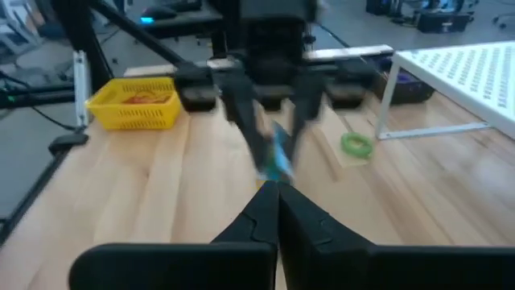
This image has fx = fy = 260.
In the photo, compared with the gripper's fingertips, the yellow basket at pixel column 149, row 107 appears higher.
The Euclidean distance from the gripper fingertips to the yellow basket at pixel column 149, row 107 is 38.8 cm.
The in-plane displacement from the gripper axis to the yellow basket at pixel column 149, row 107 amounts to 18.9 cm to the left and 3.6 cm down.
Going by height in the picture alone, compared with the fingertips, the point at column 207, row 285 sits lower.
